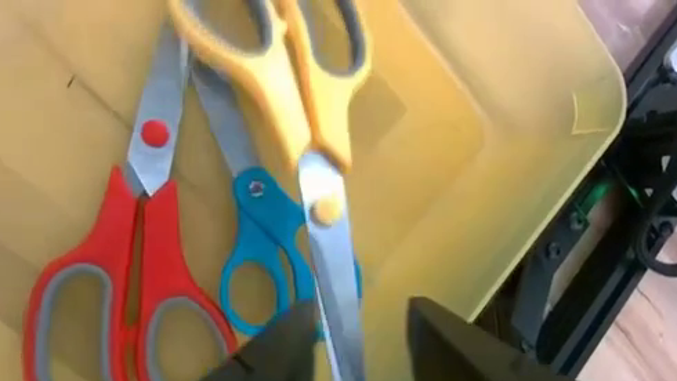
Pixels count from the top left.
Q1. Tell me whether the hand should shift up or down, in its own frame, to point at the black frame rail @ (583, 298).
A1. down

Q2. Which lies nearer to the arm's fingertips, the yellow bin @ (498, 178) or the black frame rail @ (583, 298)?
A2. yellow bin

